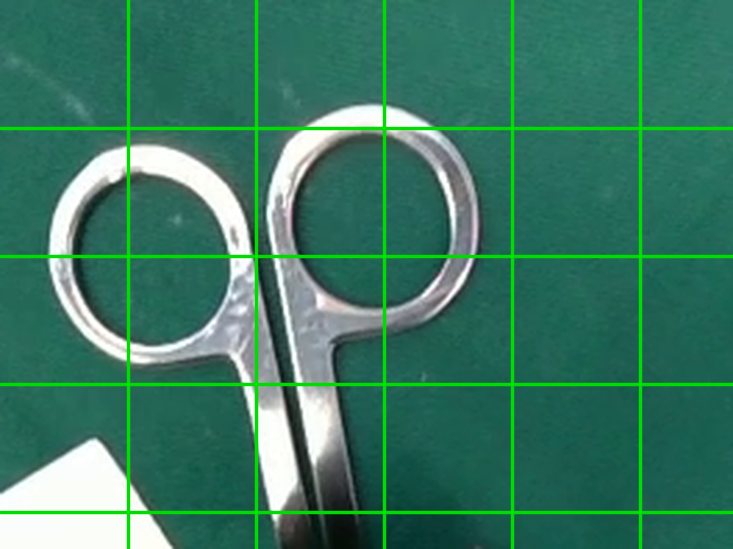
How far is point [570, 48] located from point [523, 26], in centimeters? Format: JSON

{"estimate_cm": 0.6}

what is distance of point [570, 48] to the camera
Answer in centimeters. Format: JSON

{"estimate_cm": 13.2}

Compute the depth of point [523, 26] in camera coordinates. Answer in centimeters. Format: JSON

{"estimate_cm": 13.2}

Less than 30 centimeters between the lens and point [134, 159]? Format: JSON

{"estimate": true}

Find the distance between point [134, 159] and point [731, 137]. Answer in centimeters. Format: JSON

{"estimate_cm": 7.1}

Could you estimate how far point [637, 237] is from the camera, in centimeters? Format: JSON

{"estimate_cm": 13.3}

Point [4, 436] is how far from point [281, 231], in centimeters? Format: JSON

{"estimate_cm": 4.5}

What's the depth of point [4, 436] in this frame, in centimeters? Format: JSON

{"estimate_cm": 14.1}

